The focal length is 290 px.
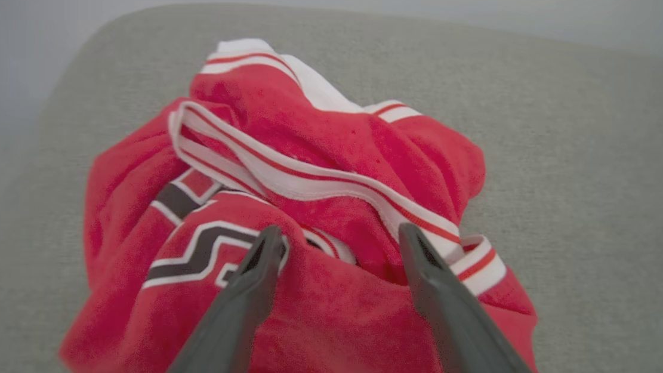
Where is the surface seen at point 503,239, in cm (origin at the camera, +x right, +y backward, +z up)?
(11.8, -19.7, -3.6)

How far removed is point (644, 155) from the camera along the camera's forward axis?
0.237 metres

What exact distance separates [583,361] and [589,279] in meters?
0.052

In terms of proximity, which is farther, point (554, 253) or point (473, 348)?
point (554, 253)

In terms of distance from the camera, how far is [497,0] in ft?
1.211

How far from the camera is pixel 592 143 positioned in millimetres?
243

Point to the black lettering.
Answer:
[200, 250]

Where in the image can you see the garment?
[332, 143]

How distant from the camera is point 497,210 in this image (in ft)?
0.683

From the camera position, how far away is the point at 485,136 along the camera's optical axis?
0.241 meters

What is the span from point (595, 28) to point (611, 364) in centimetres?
45.0

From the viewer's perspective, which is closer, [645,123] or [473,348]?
[473,348]

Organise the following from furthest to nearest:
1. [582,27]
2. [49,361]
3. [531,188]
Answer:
[582,27] → [531,188] → [49,361]

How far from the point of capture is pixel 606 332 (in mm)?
166

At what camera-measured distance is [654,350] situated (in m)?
0.160

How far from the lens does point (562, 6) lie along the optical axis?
0.368 meters

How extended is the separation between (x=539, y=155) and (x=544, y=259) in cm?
9.3

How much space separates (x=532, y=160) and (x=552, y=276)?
0.313 feet

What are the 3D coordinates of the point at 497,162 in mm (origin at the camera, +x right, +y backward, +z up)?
(132, -230, 19)
